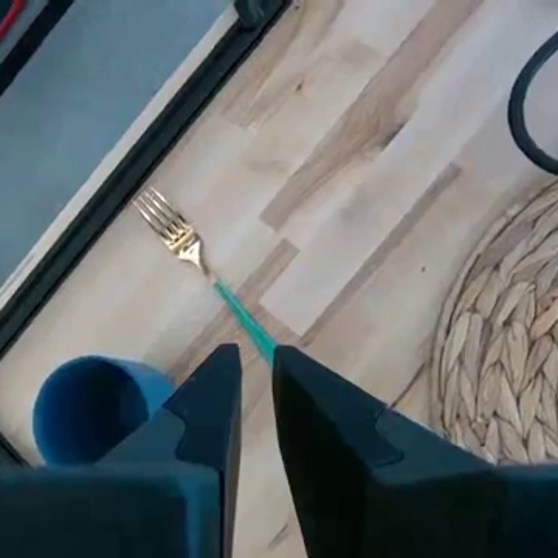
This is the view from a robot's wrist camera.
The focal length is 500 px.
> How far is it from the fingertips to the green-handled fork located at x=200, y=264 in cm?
~30.0 cm
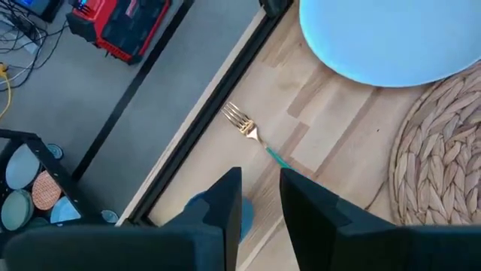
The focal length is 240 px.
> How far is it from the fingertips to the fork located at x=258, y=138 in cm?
~27.4 cm
